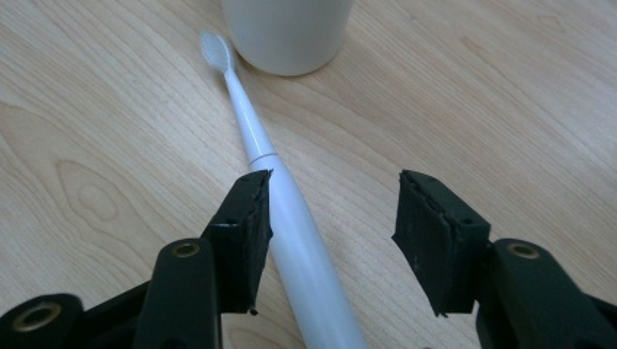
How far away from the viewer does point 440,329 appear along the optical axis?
15.6 centimetres

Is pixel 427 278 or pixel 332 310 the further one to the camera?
pixel 332 310

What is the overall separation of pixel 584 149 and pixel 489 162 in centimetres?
6.3

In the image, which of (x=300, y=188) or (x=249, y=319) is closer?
(x=249, y=319)

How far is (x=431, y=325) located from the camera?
6.14 inches

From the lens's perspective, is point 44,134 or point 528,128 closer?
point 44,134

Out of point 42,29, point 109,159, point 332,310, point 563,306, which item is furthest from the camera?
point 42,29

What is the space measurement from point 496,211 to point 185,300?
0.18 meters

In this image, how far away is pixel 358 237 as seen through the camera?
0.545ft

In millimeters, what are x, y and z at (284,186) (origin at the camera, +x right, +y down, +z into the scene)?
(-12, 6, 161)

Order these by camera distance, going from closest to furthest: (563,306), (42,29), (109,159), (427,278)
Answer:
(563,306) < (427,278) < (109,159) < (42,29)

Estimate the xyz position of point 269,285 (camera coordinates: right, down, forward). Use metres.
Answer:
(-0.019, 0.055, 0.155)

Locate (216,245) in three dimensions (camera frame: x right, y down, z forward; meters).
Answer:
(-0.021, 0.016, 0.072)

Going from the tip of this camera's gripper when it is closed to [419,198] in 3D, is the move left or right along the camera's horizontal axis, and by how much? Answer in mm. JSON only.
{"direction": "right", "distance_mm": 22}

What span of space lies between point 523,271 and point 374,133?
13.1 cm

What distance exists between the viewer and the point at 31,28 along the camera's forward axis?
0.19m

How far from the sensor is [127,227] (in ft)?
0.52

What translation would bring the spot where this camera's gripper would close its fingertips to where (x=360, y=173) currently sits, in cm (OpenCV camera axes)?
(2.0, -0.7, 6.4)

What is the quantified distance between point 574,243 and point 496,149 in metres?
0.07

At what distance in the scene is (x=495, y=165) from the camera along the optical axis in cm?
18.5

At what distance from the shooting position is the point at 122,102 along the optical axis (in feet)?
0.59

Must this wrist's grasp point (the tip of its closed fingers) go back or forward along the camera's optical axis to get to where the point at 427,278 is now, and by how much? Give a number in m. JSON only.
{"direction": "back", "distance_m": 0.029}

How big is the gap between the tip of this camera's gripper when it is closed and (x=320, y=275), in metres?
0.05

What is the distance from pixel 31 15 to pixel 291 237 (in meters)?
0.21

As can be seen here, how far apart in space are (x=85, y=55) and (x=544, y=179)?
0.28m

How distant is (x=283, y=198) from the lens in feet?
0.52

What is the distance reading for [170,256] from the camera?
0.07 m
